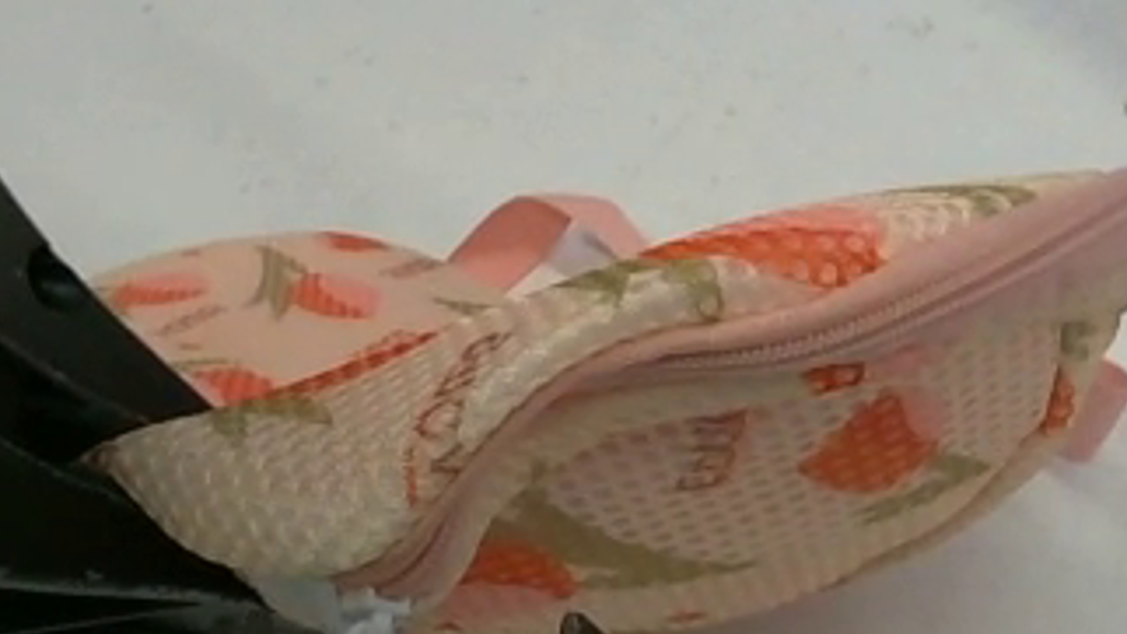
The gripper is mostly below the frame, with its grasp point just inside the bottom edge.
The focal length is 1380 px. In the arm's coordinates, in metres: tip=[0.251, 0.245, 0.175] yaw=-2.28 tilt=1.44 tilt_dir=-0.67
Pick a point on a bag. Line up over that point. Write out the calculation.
Bag: pixel (509, 436)
Where the gripper would land: (403, 615)
Offset right in the picture ~ 0.016 m
Offset up in the picture ~ 0.012 m
Picture right, in the arm's axes = (cos(yaw), sin(yaw)) = (cos(-2.28), sin(-2.28)) = (-0.651, -0.759)
Picture up, in the arm's axes = (-sin(yaw), cos(yaw)) = (0.759, -0.651)
Move = offset right * picture right + offset up * picture up = 0.016 * (-0.651, -0.759) + 0.012 * (0.759, -0.651) = (-0.001, -0.020) m
Target = tip + move = (0.251, 0.245) + (-0.001, -0.020) = (0.250, 0.225) m
Distance to move = sqrt((-0.001)**2 + (-0.020)**2) = 0.02002 m
Lined up to begin with (within 0.02 m)? 0.02002 >= 0.02, so no
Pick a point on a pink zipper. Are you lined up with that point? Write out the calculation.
Pink zipper: pixel (1107, 218)
Where the gripper would land: (403, 615)
Offset right in the picture ~ 0.083 m
Offset up in the picture ~ 0.044 m
Picture right, in the arm's axes = (cos(yaw), sin(yaw)) = (cos(-2.28), sin(-2.28)) = (-0.651, -0.759)
Picture up, in the arm's axes = (-sin(yaw), cos(yaw)) = (0.759, -0.651)
Move = offset right * picture right + offset up * picture up = 0.083 * (-0.651, -0.759) + 0.044 * (0.759, -0.651) = (-0.021, -0.092) m
Target = tip + move = (0.251, 0.245) + (-0.021, -0.092) = (0.230, 0.153) m
Distance to move = sqrt((-0.021)**2 + (-0.092)**2) = 0.094 m
Lined up (within 0.02 m)? 0.094 >= 0.02, so no
